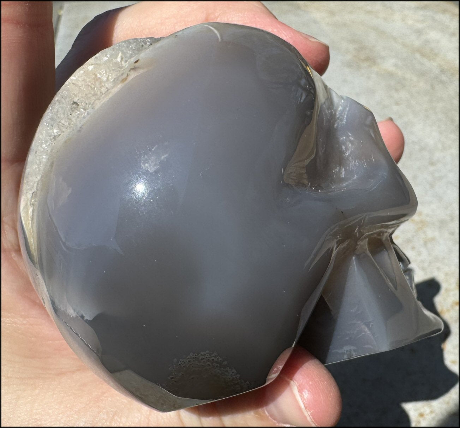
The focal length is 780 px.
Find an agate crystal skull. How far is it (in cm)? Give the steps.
Pixel: (215, 216)
Edges: (31, 145), (440, 322)
Size in pixels = √((440 - 31)² + (322 - 145)²) = 446 px
Real size ≈ 9.8 cm
Depth = focal length · real size / size in pixels = 780 · 9.8 / 446 = 17.1 cm
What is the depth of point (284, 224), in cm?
17.1
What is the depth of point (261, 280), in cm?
16.9
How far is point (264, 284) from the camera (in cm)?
17.0
